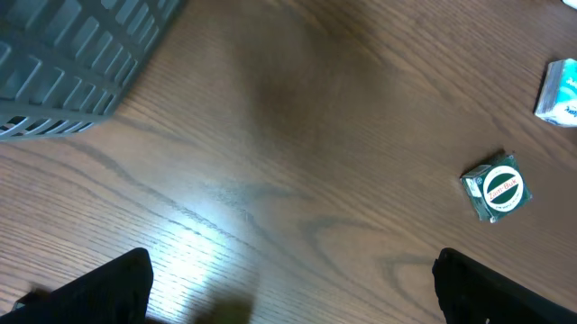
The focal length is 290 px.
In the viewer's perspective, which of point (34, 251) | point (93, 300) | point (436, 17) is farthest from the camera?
point (436, 17)

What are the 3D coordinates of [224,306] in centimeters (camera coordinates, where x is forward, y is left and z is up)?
(32.9, 7.4, -16.3)

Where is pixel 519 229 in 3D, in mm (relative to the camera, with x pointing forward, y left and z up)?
(384, -304, -88)

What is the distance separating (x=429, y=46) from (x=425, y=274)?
0.938 ft

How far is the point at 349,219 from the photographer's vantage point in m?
0.349

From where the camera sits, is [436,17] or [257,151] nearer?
[257,151]

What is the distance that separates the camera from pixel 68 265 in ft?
0.998

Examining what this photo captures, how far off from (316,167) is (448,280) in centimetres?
25.9

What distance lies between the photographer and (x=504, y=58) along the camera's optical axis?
0.377 meters

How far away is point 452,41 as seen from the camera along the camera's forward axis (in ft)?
1.198

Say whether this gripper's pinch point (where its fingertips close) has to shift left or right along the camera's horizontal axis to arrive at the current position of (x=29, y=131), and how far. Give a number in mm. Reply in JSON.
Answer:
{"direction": "left", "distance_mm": 171}

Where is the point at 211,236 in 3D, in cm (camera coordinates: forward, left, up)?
(32.5, 8.8, -8.2)

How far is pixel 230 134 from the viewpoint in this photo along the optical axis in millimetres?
326

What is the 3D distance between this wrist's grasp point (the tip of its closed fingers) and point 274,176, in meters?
0.241

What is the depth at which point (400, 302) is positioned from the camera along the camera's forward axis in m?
0.361

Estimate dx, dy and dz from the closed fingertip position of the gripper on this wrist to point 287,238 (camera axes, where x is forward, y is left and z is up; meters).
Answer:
(0.243, 0.003, -0.053)

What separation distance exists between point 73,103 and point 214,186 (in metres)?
0.151

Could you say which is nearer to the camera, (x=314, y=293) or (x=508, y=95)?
(x=314, y=293)

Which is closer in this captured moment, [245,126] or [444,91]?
[245,126]

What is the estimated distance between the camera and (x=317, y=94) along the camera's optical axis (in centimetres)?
34.0

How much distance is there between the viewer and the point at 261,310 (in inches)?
13.20

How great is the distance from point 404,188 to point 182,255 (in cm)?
27.0

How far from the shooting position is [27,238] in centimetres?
29.8

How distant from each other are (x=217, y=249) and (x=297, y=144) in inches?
5.87

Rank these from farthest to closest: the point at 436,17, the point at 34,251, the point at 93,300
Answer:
the point at 436,17 > the point at 34,251 > the point at 93,300

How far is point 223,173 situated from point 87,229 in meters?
0.152

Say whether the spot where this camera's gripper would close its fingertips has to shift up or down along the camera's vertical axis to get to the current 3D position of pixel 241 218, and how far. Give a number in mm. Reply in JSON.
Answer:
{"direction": "down", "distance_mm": 29}
